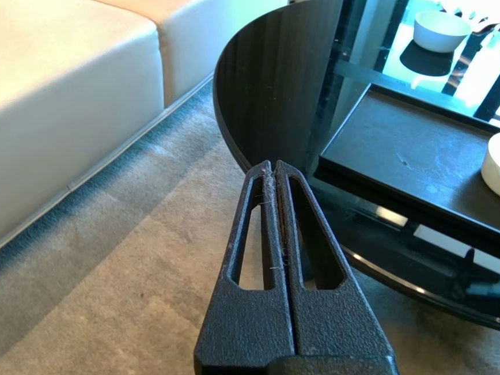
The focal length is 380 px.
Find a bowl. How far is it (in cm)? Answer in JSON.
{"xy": [441, 28], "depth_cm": 85.4}
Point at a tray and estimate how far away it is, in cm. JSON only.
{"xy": [405, 149], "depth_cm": 57.5}
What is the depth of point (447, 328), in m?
0.85
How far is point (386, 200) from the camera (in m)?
0.51
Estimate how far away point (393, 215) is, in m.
0.49
